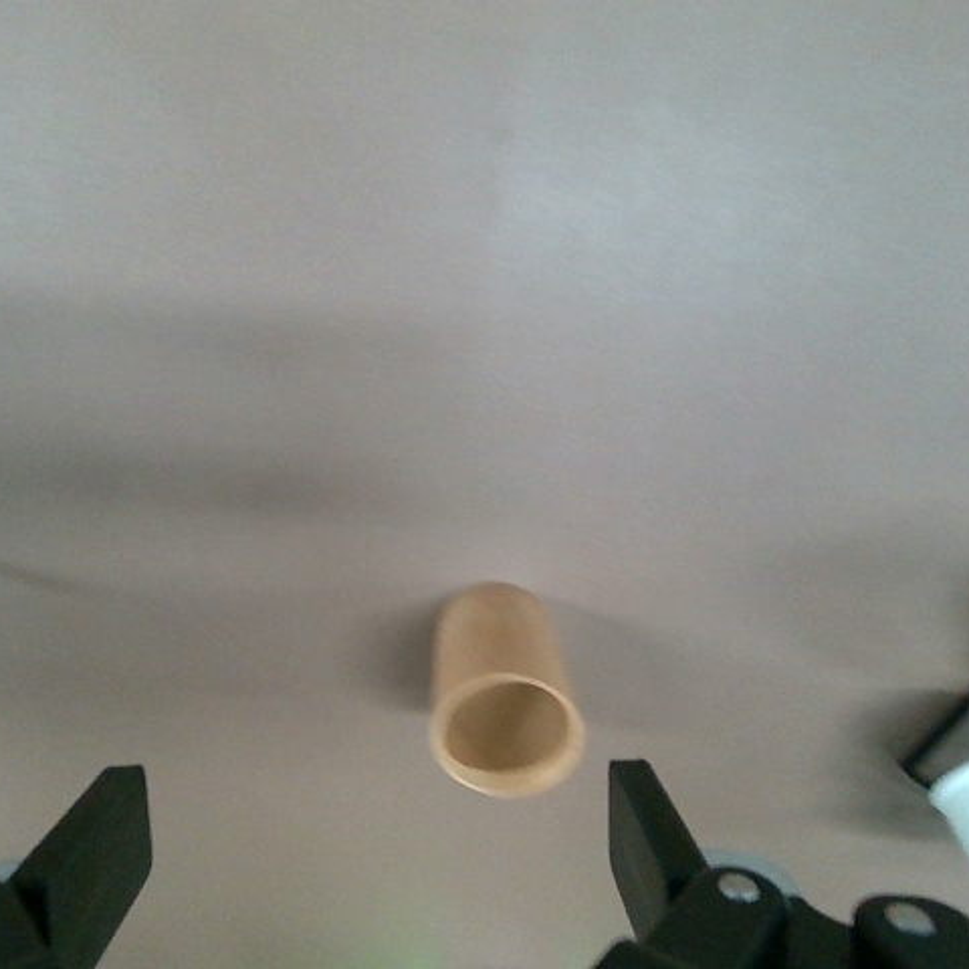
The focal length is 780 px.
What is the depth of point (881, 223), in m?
0.470
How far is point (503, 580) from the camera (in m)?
0.544
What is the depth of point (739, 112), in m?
0.456
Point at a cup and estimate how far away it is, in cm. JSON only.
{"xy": [507, 735], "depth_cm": 49.2}
